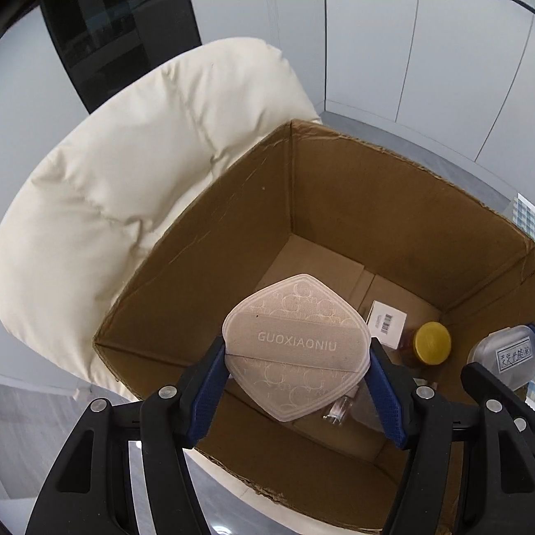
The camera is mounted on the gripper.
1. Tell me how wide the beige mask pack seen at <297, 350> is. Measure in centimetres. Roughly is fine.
A gripper closing on the beige mask pack seen at <297, 350> needs an opening of about 6 cm.
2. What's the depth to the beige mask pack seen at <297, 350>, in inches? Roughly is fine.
The distance between the lens and the beige mask pack seen at <297, 350> is 4 in.
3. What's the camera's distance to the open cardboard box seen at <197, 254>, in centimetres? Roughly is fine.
The estimated depth of the open cardboard box seen at <197, 254> from the camera is 22 cm.
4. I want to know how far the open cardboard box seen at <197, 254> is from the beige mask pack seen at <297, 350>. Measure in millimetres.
The distance separating the open cardboard box seen at <197, 254> and the beige mask pack seen at <297, 350> is roughly 151 mm.
